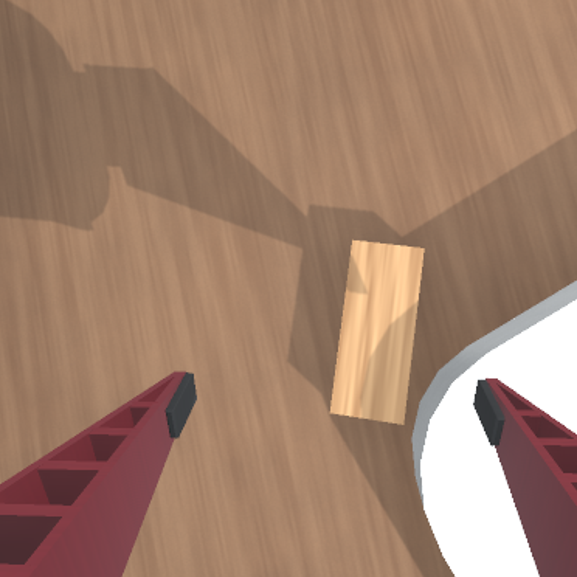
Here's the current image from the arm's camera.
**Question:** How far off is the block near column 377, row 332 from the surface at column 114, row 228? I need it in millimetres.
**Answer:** approx. 111 millimetres

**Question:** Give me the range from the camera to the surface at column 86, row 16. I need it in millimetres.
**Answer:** approx. 180 millimetres

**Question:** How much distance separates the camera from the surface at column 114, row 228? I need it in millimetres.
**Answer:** approx. 172 millimetres

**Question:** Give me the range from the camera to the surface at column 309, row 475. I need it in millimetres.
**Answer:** approx. 151 millimetres

